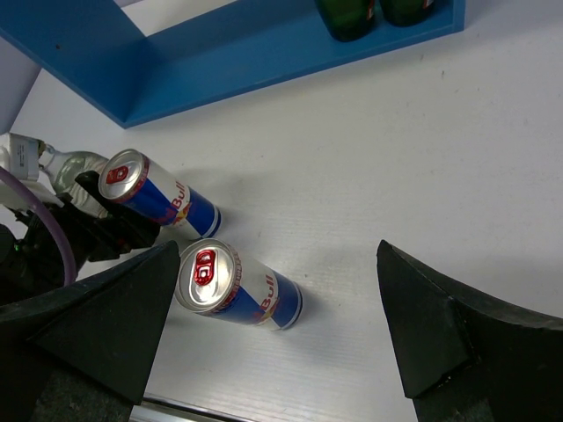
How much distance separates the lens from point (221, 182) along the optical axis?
43.9 centimetres

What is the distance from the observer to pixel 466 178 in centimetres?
32.6

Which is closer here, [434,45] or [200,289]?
[200,289]

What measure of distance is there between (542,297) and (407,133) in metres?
0.195

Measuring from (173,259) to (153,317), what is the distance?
28 mm

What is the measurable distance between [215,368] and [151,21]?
64.8cm

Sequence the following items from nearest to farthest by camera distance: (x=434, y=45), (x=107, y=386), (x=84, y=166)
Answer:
(x=107, y=386)
(x=84, y=166)
(x=434, y=45)

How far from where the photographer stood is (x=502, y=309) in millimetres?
80

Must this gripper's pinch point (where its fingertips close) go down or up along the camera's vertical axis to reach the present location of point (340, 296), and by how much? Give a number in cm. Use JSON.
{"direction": "down", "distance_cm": 6.4}

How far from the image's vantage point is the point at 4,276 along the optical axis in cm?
24.8

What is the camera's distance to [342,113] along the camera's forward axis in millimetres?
410

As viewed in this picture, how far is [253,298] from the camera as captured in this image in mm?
250

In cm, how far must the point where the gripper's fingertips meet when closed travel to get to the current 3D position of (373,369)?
20.2

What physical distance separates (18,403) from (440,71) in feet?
1.417

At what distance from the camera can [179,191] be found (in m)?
0.347

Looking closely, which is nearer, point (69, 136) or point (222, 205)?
point (222, 205)

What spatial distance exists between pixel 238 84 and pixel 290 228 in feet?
0.778

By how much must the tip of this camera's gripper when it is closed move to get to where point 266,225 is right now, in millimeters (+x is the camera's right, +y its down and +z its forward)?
(-19, 0, 239)

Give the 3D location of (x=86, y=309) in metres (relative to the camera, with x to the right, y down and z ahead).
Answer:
(-0.049, 0.024, 0.082)

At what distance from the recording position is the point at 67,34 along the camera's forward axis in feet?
1.545

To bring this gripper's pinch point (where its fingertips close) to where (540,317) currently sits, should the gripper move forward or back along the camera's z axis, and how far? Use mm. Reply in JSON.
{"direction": "back", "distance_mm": 76}

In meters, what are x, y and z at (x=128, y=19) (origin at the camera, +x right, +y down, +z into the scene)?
(-0.278, -0.330, 0.595)

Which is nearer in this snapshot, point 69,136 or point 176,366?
point 176,366

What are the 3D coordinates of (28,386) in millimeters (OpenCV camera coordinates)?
(-50, 34, 66)

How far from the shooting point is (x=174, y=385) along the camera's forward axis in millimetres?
355

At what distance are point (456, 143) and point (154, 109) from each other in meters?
0.435

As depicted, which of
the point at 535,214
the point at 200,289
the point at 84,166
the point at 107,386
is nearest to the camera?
the point at 107,386
